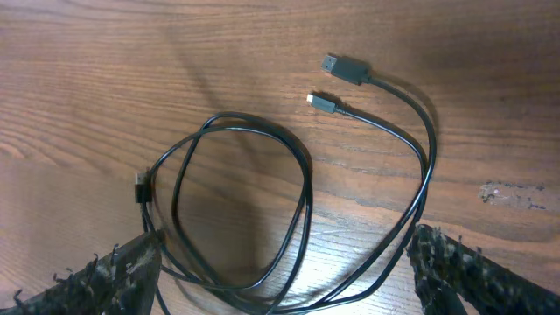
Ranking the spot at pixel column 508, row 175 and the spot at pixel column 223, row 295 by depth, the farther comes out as the spot at pixel column 223, row 295.
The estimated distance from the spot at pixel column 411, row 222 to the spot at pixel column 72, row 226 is 397 millimeters.
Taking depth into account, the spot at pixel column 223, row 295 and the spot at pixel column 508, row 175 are 259 millimeters apart.
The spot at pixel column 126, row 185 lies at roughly 330 millimeters from the camera.
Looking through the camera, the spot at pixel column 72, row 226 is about 362 millimeters away.
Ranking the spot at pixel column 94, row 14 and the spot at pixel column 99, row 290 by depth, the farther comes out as the spot at pixel column 94, row 14.
